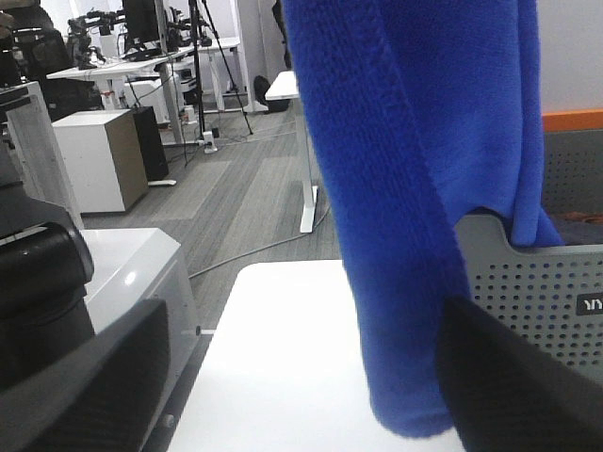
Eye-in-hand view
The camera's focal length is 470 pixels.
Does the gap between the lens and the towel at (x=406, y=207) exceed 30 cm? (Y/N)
N
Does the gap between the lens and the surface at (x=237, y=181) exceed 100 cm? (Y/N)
Y
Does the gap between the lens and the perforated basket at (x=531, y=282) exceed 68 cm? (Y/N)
N
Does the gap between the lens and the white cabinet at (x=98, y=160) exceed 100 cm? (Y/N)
Y
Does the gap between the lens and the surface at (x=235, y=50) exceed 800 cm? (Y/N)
N
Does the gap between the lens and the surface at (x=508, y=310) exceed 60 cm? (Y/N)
N
